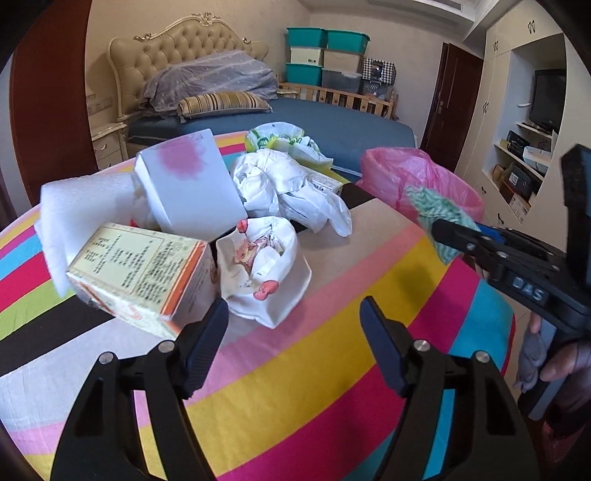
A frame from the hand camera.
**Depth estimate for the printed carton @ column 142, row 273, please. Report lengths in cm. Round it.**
Approx. 10 cm

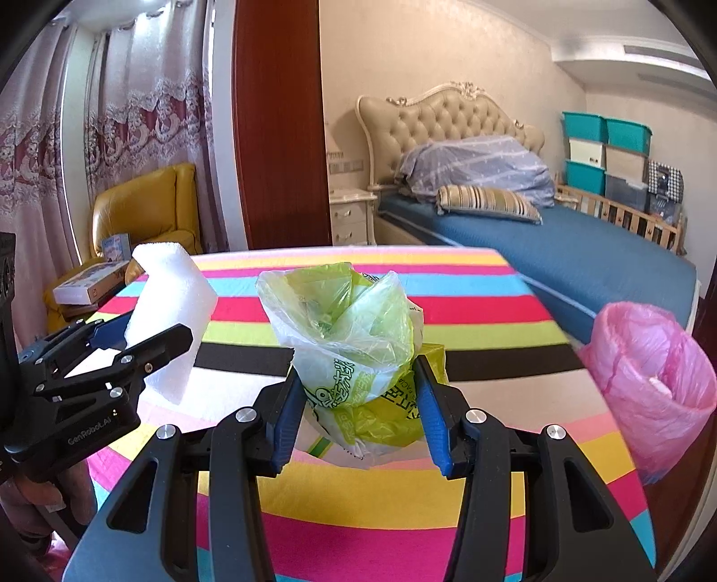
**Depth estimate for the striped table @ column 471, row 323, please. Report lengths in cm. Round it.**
Approx. 31 cm

